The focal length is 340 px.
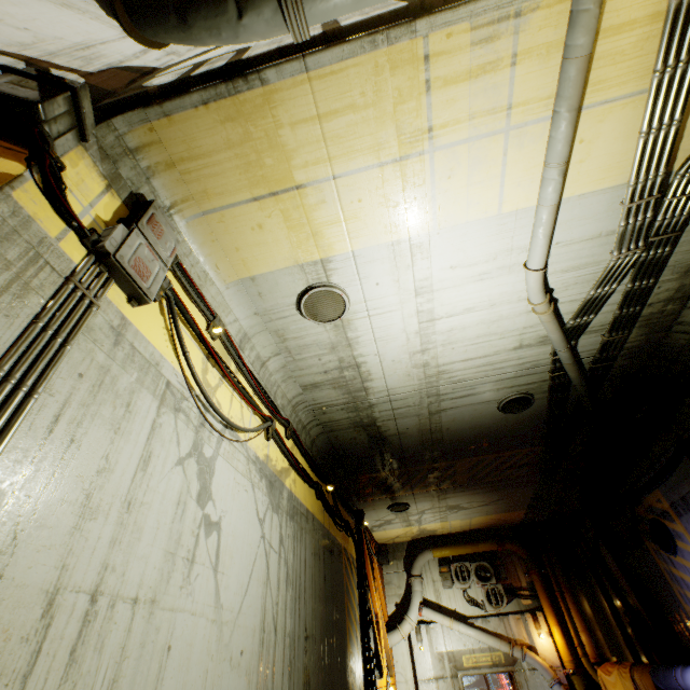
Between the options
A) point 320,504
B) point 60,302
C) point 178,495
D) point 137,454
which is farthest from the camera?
point 320,504

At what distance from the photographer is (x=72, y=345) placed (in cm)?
264

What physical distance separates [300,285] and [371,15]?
316 centimetres

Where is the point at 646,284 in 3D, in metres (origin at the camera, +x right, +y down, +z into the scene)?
(4.93, -1.00, 5.64)

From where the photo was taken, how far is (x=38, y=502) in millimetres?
2191

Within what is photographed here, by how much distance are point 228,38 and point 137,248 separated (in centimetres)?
201

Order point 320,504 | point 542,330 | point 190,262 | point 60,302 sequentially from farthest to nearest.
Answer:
point 320,504 > point 542,330 > point 190,262 > point 60,302

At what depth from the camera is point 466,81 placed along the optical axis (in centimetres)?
361

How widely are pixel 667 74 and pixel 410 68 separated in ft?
8.80

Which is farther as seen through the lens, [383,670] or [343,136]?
[383,670]

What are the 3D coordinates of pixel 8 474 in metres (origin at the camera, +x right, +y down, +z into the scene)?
(-2.01, 0.78, 2.06)

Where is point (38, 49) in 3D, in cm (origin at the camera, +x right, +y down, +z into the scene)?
(-370, -357, 416)

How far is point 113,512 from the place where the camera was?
107 inches

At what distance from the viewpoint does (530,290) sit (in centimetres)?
541

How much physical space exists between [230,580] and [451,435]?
6574 mm

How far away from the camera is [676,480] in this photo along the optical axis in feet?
26.0

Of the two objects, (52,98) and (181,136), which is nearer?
(52,98)

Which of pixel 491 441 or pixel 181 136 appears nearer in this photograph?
pixel 181 136

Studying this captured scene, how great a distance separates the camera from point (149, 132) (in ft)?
12.2

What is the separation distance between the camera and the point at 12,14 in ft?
15.1

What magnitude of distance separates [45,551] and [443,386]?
6.71 m

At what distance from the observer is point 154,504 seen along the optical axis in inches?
124

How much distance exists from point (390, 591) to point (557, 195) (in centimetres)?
1669
